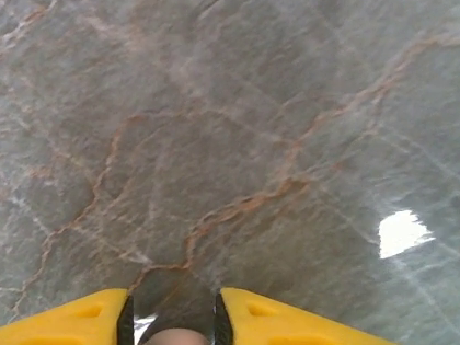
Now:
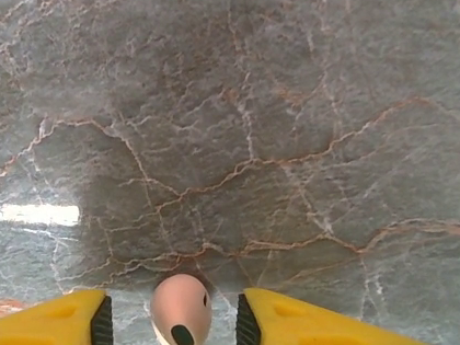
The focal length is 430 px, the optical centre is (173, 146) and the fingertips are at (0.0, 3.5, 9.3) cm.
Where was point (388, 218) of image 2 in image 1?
[184, 226]
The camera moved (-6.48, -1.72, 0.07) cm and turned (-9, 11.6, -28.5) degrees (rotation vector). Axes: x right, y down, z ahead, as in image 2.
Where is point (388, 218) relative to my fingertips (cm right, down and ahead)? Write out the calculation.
Match in image 1: (184, 226)
Lens distortion: small
With the camera's turn undone = (184, 226) rotated by (9, -11.6, 28.5) degrees = (77, 135)
Parallax in x = 77 - 388 = -311 px
Pixels from centre = 77 - 173 = -96 px
Depth = (focal length · move right - pixels from centre · move ahead) / parallax = (430 · (-6.48) - (-96) · 0.07) / (-311) = (-2786.4 - (-6.72)) / (-311) = -2779.68 / (-311) = 8.9 cm
Right of the camera = (x - centre x) · depth / focal length = (388 - 173) · 8.9 / 430 = 4.5 cm
Down from the camera = (y - centre y) · depth / focal length = (218 - 146) · 8.9 / 430 = 1.5 cm
From the fingertips = (right, down, depth) - fingertips = (4.5, 1.5, 8.9) - (0.0, 3.5, 9.3) = (4.5, -2.0, -0.4) cm
If I closed now, would that point be between the fingertips? no
